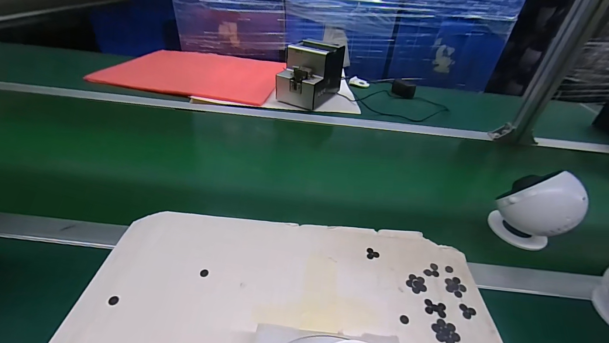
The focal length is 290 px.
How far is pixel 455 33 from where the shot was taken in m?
1.04

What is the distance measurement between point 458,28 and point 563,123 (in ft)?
1.72

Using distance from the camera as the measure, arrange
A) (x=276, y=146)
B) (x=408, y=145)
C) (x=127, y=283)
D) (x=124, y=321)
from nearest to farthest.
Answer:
(x=124, y=321)
(x=127, y=283)
(x=408, y=145)
(x=276, y=146)

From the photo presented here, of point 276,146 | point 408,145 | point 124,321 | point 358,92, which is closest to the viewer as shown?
point 124,321

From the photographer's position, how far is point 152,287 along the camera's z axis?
1.158 ft

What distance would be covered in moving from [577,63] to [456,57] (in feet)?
1.63

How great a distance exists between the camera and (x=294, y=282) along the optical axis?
0.38 m

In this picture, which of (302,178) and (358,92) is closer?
(358,92)

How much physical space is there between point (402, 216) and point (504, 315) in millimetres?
721

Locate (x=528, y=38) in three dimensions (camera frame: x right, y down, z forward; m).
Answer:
(0.941, -0.556, 1.200)

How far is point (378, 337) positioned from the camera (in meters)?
0.29

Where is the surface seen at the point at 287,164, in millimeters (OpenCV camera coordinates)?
(-77, -33, 1312)

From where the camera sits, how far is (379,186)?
47.96 inches

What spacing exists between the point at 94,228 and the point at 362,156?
0.98m

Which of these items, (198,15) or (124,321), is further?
(198,15)

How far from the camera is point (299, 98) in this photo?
794 mm

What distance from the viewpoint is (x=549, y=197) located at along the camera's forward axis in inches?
16.57

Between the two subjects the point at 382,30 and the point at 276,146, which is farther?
the point at 276,146

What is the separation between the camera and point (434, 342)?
32.8 centimetres

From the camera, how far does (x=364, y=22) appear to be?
1.04 meters

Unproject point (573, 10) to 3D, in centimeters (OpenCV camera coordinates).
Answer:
(56.3, -33.6, 59.9)

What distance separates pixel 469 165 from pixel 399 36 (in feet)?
1.76

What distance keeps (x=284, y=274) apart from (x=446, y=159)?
922 millimetres
